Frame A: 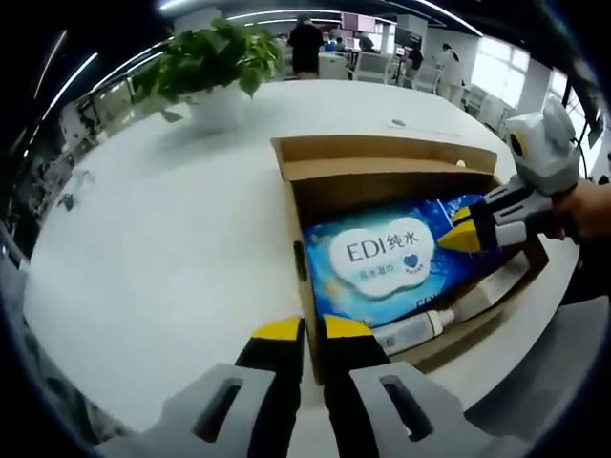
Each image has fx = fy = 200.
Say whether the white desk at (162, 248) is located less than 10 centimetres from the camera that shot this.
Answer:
no
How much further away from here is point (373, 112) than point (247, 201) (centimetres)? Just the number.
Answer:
23.7
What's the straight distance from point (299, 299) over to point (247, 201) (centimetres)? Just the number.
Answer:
15.8
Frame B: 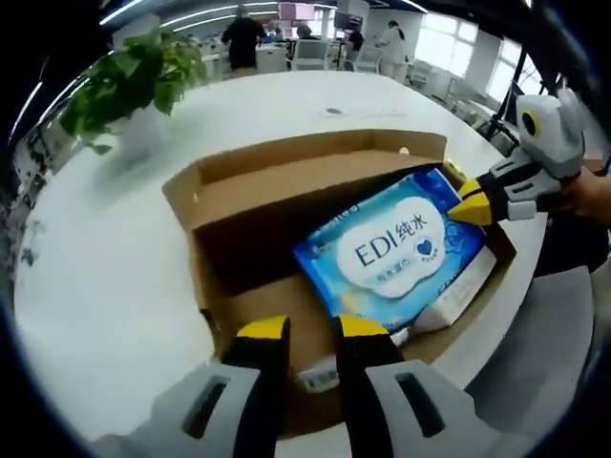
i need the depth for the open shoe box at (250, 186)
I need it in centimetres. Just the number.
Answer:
19.9
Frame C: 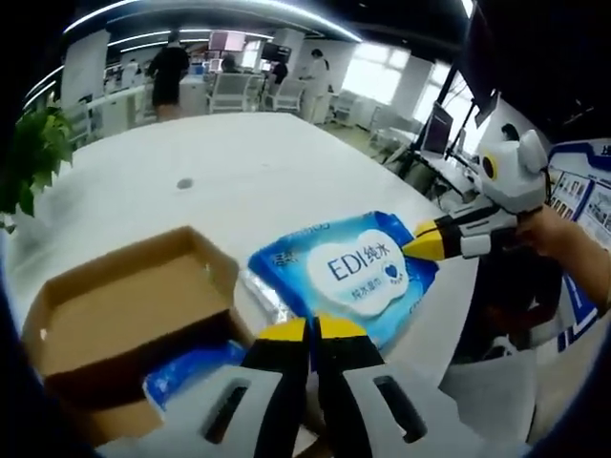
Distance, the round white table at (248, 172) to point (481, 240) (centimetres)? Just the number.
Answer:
47.3
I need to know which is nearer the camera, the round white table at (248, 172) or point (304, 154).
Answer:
round white table at (248, 172)
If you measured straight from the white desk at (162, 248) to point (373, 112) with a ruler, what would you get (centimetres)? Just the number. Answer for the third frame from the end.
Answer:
61.5
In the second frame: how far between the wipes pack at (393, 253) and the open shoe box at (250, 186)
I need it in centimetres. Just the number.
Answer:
15.3
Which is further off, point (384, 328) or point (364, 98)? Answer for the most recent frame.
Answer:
point (364, 98)
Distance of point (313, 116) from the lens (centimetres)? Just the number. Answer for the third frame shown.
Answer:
345.7
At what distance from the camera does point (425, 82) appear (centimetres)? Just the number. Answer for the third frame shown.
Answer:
311.7
